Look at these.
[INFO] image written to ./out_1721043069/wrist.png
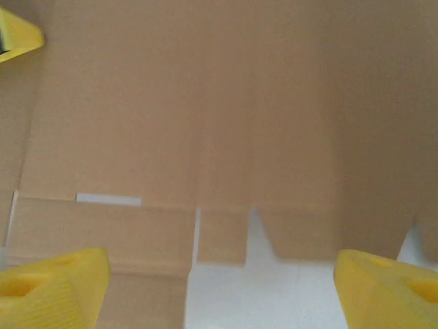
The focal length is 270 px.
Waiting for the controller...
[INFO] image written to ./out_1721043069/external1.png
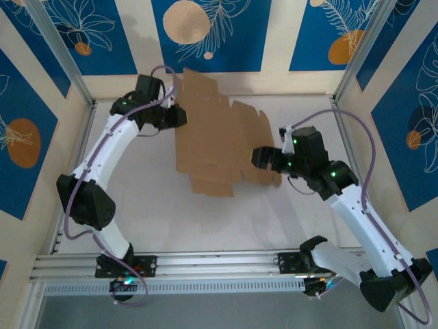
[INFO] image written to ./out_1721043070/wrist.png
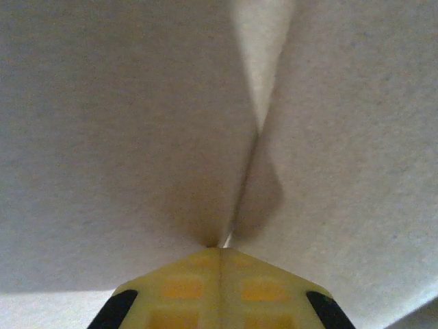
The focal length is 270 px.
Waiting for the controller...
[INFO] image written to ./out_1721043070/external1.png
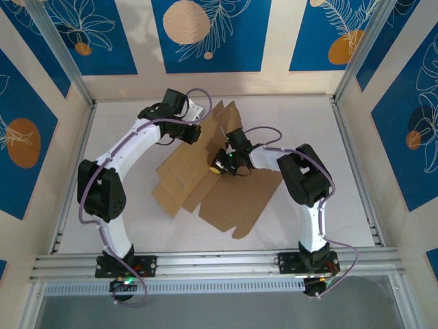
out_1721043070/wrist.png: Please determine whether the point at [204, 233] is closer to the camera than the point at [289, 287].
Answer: No
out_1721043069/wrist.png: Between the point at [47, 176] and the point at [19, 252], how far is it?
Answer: 2.7 inches
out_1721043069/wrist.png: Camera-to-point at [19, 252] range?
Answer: 9.0 inches
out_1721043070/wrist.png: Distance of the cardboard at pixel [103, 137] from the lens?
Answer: 2.7 inches
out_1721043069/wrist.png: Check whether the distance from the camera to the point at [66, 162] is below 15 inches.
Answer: Yes
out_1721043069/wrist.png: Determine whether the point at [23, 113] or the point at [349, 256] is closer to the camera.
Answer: The point at [349, 256]
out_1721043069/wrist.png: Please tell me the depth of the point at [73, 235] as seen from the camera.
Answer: 9.2 inches
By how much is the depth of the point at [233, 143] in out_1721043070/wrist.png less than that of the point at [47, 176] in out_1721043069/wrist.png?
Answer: 6.5 inches
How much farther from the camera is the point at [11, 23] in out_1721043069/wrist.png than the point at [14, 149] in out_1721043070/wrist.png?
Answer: 6.1 inches
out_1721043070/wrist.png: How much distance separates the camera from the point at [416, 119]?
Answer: 2.6 inches
